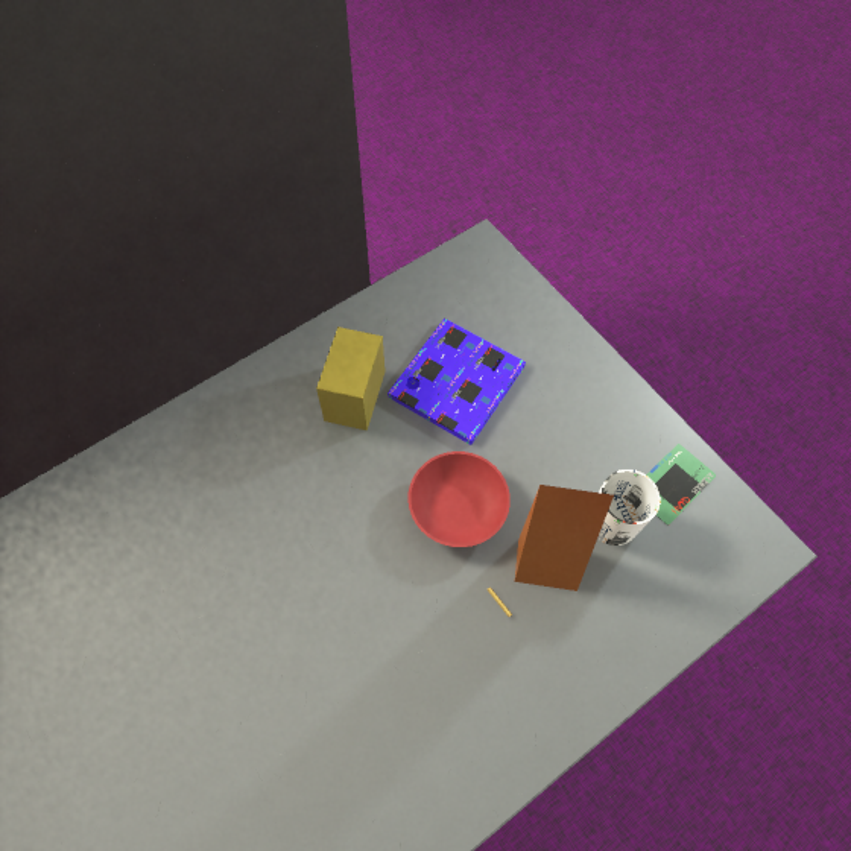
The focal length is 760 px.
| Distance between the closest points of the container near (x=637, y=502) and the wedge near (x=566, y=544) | 2 cm |
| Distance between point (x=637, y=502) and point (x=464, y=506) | 18 cm |
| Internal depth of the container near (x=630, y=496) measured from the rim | 7 cm |
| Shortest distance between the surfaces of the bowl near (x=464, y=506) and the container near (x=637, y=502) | 9 cm |
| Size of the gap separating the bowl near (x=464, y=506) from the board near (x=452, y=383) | 3 cm |
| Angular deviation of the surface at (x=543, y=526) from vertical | 16° |
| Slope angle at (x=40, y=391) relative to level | 90° |
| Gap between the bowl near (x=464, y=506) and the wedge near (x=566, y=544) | 2 cm |
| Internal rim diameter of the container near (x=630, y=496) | 5 cm |
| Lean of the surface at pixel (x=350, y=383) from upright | 90° |
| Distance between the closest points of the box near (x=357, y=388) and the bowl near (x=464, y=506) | 8 cm |
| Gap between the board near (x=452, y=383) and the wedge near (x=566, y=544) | 12 cm |
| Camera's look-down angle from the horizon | 64° |
